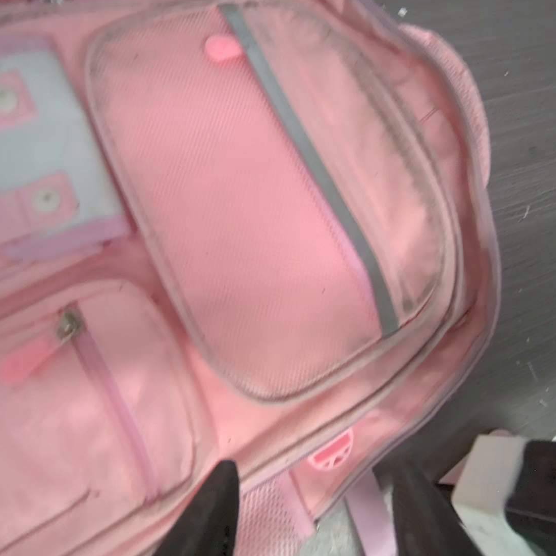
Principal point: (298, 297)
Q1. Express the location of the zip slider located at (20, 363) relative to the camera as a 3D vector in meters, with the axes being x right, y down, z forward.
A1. (-0.138, 0.033, 0.162)

